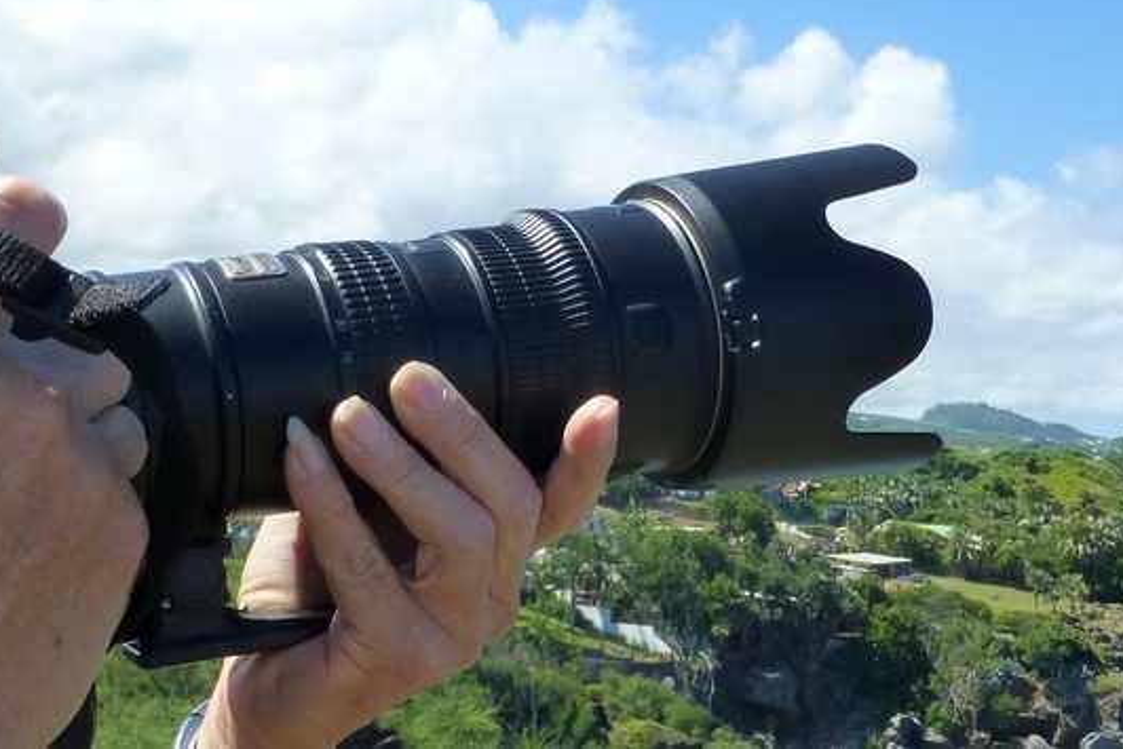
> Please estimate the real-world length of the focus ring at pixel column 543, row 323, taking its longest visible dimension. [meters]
0.083 meters
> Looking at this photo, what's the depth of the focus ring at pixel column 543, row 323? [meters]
0.705 meters
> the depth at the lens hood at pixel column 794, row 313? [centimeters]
73.9 centimeters
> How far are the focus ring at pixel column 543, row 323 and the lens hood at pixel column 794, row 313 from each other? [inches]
3.6 inches
